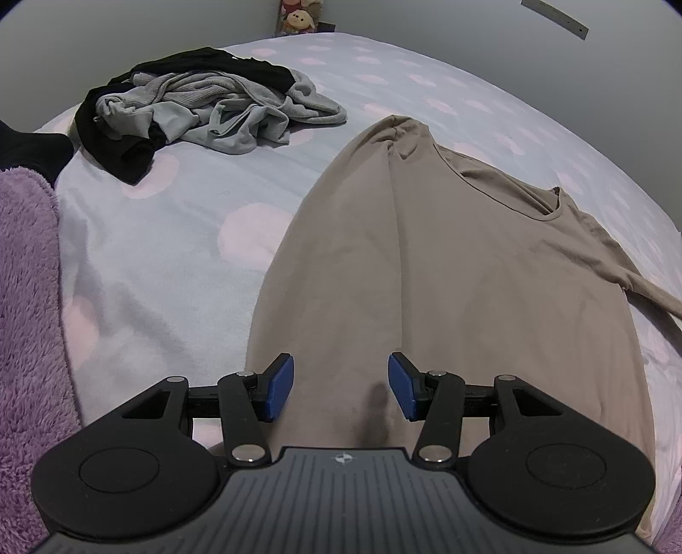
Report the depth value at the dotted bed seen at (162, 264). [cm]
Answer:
Close to 20.4cm.
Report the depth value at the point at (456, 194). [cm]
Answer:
Close to 32.2cm.
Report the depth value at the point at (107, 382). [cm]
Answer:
Close to 14.7cm.
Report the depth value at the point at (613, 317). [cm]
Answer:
Close to 27.1cm.
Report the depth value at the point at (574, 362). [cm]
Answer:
Close to 21.9cm.
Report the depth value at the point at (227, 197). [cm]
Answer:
Close to 25.7cm.
